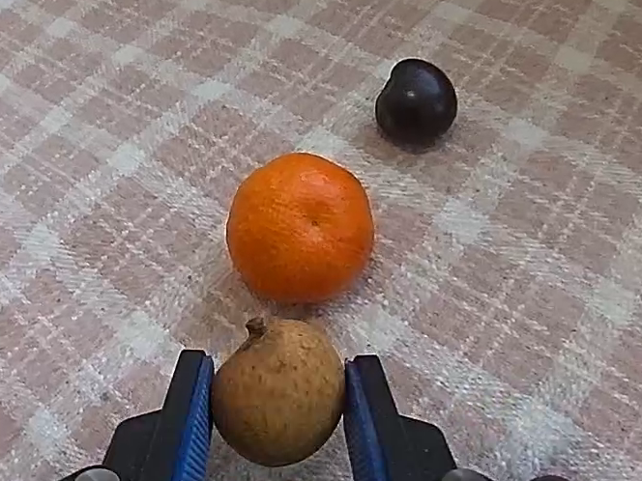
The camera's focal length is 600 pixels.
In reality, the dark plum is 2.3 cm wide.
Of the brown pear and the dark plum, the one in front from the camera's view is the brown pear.
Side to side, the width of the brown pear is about 2.5 cm.
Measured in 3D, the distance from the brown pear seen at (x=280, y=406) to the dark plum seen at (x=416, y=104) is 9.9 cm.
